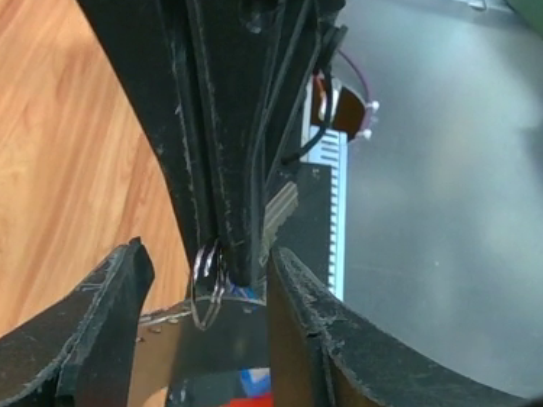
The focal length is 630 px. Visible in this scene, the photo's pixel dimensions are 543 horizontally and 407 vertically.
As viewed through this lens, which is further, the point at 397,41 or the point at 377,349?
the point at 397,41

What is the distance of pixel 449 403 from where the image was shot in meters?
0.068

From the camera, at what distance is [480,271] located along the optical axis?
60.0 centimetres

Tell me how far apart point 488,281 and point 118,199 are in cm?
34.5

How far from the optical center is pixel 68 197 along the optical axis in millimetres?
541

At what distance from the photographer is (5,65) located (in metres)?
0.609

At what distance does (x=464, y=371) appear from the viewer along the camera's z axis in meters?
0.536

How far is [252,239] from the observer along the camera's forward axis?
0.162 metres

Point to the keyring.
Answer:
(207, 293)

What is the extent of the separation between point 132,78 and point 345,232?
0.466 meters

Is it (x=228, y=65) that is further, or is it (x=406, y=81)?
(x=406, y=81)

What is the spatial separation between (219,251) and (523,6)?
2.627 ft

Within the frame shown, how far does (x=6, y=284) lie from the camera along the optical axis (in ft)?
1.587

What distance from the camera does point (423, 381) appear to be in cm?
7.7

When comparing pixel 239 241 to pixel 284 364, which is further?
pixel 239 241

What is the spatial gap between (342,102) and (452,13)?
0.254 m

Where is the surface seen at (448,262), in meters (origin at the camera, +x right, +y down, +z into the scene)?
(0.161, 0.054, 0.597)

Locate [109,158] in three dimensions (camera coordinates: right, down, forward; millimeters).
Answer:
(-153, -42, 575)
